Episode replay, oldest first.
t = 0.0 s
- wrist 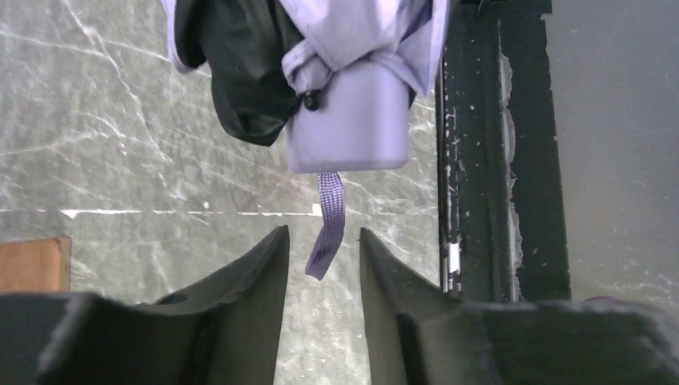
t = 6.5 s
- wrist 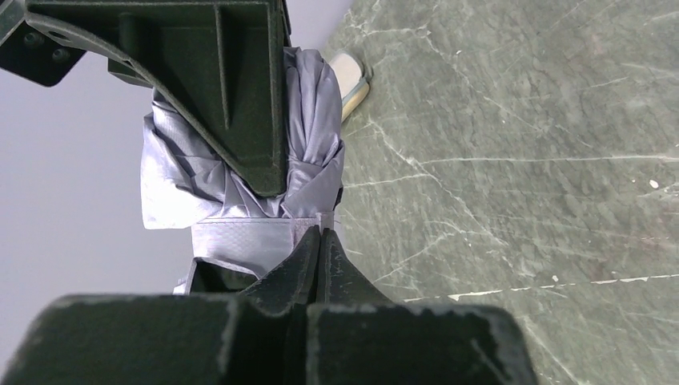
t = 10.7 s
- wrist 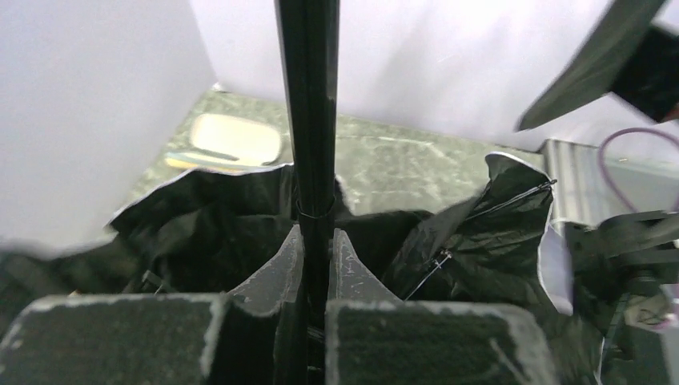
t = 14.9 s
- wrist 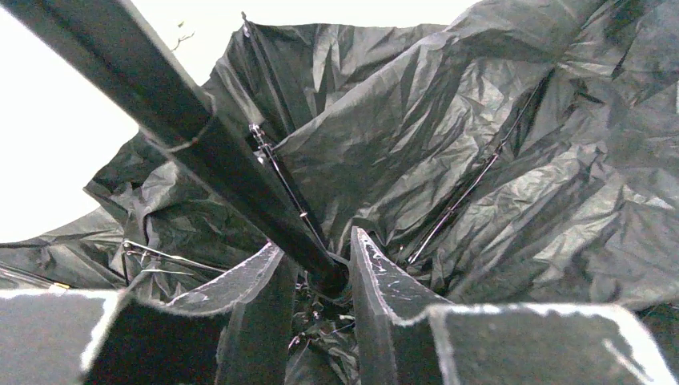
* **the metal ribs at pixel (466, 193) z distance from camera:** 0.267 m
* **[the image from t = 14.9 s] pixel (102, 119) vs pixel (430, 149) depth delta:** 0.126 m
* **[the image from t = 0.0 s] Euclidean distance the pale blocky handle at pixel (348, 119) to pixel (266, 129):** 0.022 m
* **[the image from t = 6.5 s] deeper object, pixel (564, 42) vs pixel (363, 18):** Pixel (363, 18)
